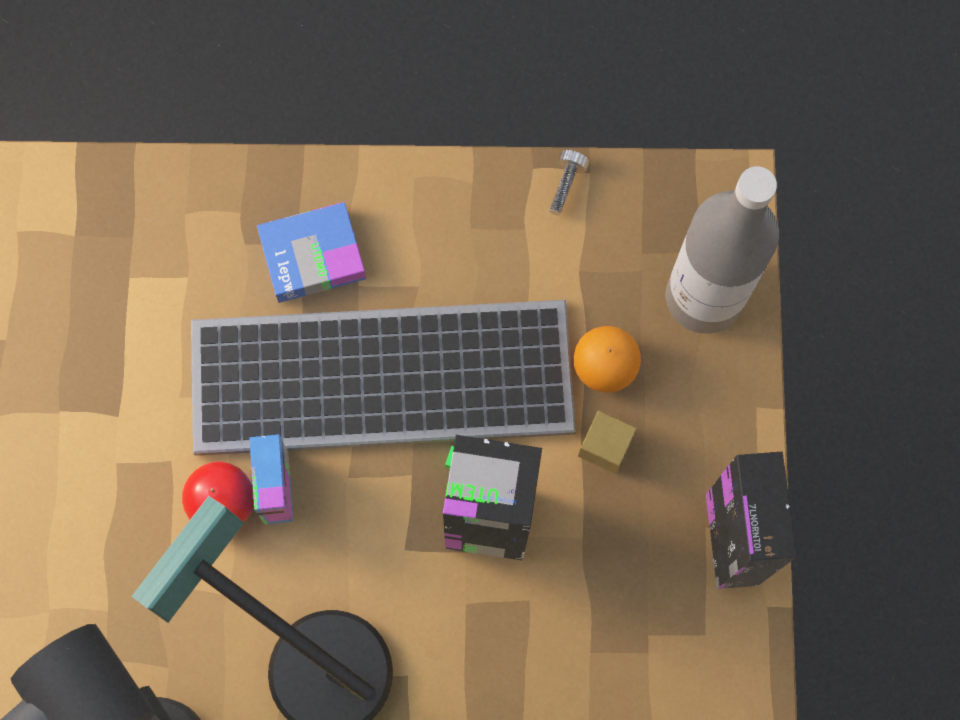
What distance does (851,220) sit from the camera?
240.4 cm

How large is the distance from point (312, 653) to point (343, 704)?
0.28 m

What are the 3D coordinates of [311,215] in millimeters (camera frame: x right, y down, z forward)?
(-162, -139, 1608)

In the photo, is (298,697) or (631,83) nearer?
(298,697)

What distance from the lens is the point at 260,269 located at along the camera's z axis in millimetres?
1622

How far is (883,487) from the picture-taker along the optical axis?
7.562 feet

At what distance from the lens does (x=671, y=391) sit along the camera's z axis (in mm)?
1595

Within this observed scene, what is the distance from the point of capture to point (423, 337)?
1.59 meters

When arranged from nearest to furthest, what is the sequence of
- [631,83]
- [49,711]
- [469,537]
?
[49,711], [469,537], [631,83]

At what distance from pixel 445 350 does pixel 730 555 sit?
1.096 ft

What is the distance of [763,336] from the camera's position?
1.61m

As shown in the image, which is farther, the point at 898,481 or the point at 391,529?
the point at 898,481

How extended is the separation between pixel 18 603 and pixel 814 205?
1333mm

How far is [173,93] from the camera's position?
2445mm

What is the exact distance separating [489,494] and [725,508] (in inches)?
9.02

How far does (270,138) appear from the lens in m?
2.43

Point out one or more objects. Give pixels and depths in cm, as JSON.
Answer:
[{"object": "box", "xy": [311, 252], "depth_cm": 159.8}]

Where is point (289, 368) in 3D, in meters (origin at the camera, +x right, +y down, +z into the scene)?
(-0.179, 0.008, 1.579)
